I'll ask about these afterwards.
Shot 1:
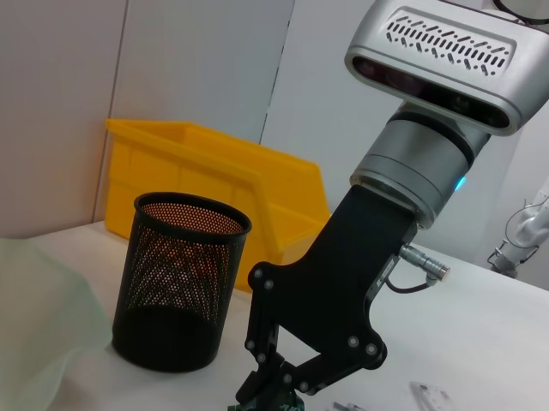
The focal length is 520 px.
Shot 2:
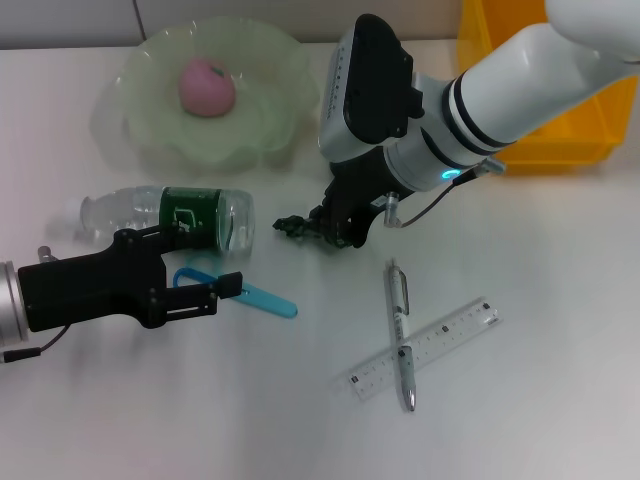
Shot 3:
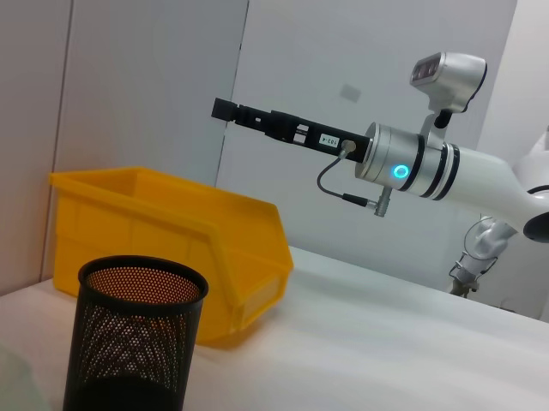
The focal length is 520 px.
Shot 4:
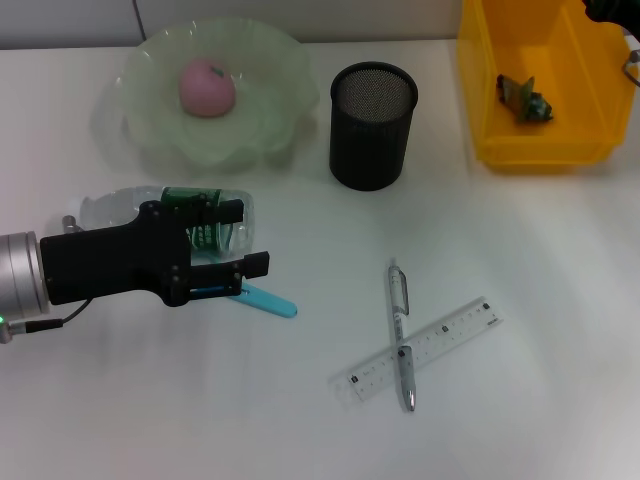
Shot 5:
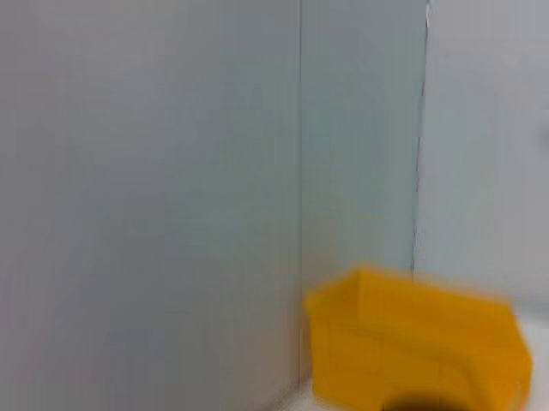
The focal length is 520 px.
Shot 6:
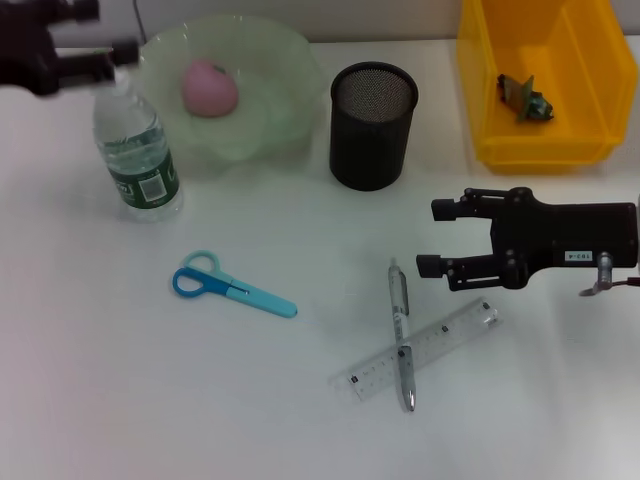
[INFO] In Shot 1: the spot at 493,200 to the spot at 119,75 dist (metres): 0.575
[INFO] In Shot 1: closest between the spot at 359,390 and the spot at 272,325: spot at 272,325
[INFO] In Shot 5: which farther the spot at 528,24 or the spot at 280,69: spot at 528,24
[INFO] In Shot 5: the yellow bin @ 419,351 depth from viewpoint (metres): 0.524
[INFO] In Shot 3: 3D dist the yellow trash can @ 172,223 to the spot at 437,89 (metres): 0.276
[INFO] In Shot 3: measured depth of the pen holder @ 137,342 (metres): 0.318
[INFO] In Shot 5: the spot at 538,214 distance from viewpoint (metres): 0.846
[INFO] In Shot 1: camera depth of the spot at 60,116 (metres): 0.504
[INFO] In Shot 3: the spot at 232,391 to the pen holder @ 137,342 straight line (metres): 0.137
